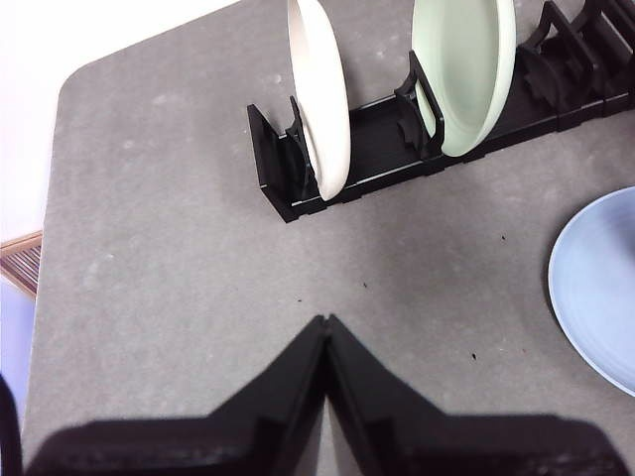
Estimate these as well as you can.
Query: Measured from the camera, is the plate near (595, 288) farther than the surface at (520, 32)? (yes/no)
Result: no
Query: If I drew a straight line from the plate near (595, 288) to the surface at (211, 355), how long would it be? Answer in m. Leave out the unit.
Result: 0.385
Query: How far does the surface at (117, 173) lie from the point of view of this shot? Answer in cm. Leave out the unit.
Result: 64.3
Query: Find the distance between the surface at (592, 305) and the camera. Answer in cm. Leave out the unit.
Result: 40.8
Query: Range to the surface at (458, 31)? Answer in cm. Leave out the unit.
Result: 45.8
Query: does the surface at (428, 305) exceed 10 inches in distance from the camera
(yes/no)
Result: yes
